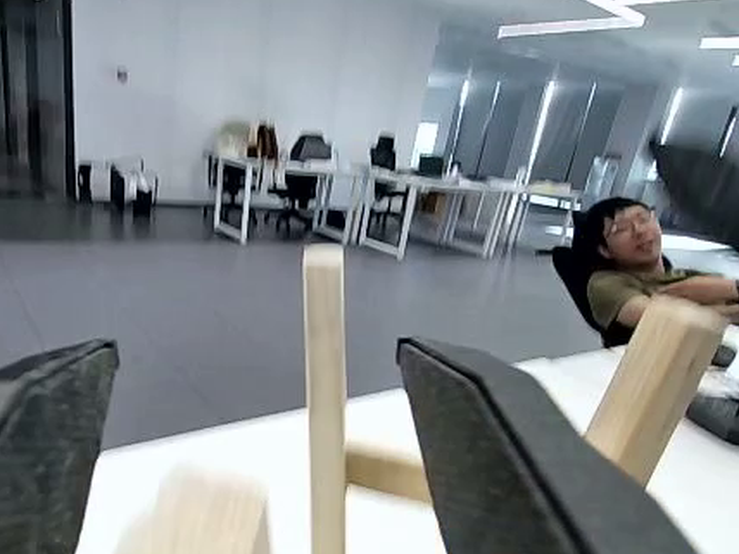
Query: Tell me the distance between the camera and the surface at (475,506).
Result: 7.3 centimetres.
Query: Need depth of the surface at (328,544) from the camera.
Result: 21.9 centimetres.
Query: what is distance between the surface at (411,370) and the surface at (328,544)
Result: 15.9 centimetres.
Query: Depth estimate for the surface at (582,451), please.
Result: 6.8 centimetres.
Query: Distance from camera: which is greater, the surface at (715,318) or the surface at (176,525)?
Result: The surface at (715,318).
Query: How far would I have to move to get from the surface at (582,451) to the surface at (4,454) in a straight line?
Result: 7.4 centimetres.
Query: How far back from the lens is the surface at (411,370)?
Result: 9.8 centimetres.
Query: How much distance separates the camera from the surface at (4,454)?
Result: 5.9 centimetres.
